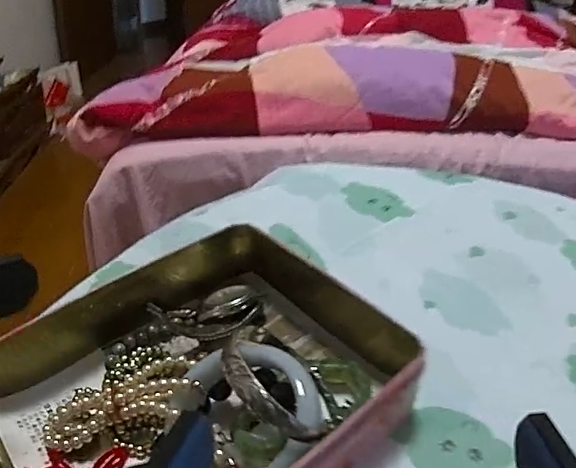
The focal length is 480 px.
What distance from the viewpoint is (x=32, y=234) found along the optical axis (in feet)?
5.119

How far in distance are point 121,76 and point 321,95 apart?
2932 millimetres

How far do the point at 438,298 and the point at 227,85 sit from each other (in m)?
0.726

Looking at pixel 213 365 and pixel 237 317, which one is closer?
pixel 213 365

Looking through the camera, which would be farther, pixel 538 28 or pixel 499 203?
pixel 538 28

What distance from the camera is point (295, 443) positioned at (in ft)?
0.567

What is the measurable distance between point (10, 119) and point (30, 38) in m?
1.059

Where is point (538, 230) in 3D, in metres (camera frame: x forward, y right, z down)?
(0.352, 0.202, -0.007)

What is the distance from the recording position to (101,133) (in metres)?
0.905

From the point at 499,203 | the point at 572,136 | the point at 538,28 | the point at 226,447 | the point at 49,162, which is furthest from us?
the point at 49,162

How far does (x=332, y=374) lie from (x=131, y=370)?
10.5 centimetres

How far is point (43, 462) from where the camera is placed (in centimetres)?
19.8

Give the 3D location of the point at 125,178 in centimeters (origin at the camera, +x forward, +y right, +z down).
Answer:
(86.4, -30.7, -10.9)

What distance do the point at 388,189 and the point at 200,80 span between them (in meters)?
0.654

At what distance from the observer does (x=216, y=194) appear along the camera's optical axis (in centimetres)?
88.2

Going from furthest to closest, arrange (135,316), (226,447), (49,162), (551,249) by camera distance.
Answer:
(49,162), (551,249), (135,316), (226,447)

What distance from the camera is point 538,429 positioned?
0.293 ft

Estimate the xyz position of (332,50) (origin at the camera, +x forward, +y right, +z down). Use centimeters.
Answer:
(93.6, 8.1, -38.0)

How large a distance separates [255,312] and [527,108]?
861 millimetres

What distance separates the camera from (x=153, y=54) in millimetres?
3837

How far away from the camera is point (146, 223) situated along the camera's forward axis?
2.965ft

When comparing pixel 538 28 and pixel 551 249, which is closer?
pixel 551 249

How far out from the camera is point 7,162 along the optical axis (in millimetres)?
1816
